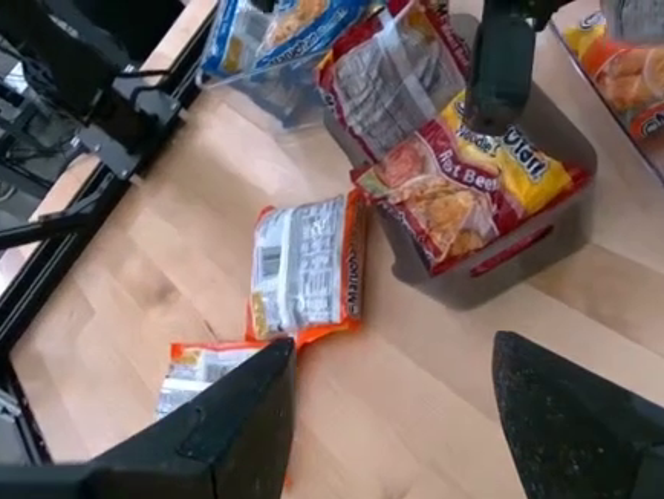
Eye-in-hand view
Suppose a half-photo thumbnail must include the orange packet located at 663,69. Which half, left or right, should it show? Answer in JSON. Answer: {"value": "right"}
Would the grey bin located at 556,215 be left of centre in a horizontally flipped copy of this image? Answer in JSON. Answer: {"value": "yes"}
